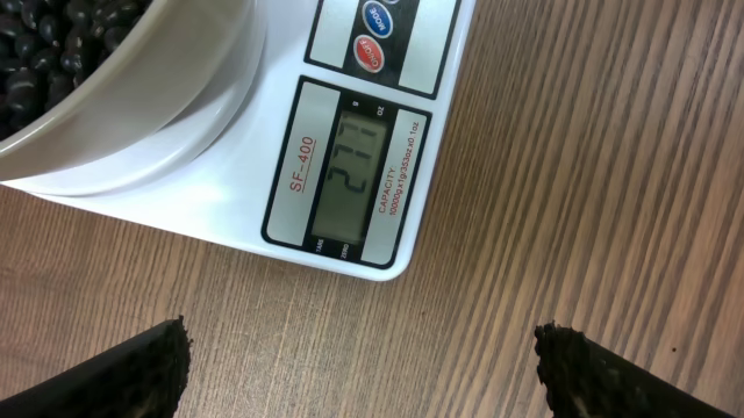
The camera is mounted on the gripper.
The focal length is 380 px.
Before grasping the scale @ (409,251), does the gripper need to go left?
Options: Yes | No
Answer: No
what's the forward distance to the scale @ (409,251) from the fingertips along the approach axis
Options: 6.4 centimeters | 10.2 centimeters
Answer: 6.4 centimeters
